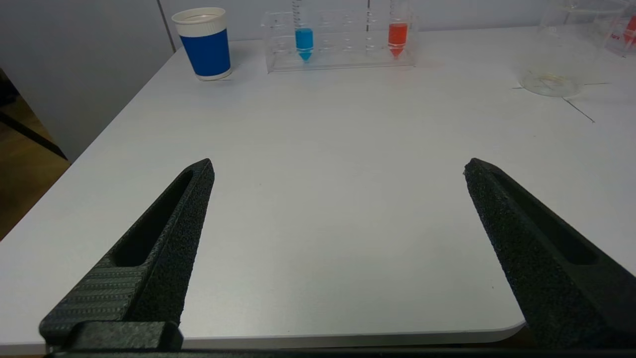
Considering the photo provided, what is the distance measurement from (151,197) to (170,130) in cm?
12.8

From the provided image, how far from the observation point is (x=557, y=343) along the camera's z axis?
7.2cm

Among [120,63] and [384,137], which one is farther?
[120,63]

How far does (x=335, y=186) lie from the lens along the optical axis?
0.312 meters

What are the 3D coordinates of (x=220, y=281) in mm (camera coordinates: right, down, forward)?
(-71, 78, 240)

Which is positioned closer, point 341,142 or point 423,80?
point 341,142

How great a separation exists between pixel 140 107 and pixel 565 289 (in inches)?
20.34

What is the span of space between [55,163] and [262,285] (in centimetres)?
206.2

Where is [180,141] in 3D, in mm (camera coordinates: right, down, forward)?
(-163, -42, 388)

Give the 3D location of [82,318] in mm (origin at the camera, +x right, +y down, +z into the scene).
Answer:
(-45, 28, 62)

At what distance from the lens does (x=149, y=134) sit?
15.99 inches

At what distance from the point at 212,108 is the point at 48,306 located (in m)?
0.293

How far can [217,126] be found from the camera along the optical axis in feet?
1.343

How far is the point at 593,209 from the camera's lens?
275mm

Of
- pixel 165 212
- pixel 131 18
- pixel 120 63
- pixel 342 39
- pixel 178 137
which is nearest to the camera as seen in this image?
pixel 165 212

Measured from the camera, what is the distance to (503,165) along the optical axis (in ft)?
1.060

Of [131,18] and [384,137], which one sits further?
[131,18]

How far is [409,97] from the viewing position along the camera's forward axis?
1.446 feet

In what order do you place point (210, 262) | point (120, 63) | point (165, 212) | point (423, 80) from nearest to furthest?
1. point (165, 212)
2. point (210, 262)
3. point (423, 80)
4. point (120, 63)

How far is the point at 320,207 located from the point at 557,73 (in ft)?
1.278

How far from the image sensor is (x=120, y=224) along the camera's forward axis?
28.8 centimetres

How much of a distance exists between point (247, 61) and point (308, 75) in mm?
133

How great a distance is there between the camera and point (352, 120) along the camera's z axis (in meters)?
0.402
